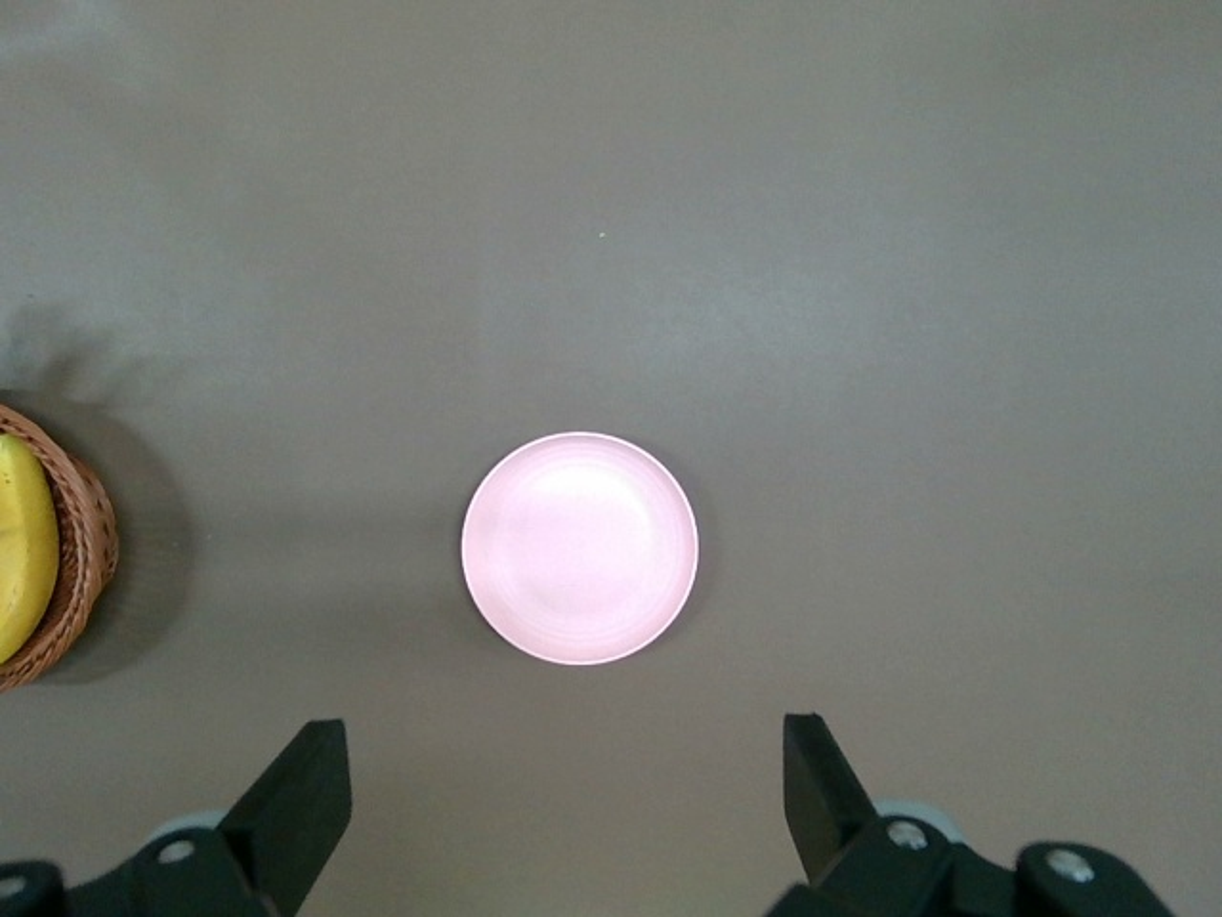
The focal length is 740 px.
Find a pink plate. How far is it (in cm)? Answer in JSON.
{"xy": [579, 547], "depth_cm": 63.4}
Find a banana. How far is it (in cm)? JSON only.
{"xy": [21, 547], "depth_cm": 57.9}
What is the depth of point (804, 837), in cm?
13.0
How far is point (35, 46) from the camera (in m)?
0.601
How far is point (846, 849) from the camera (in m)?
0.106
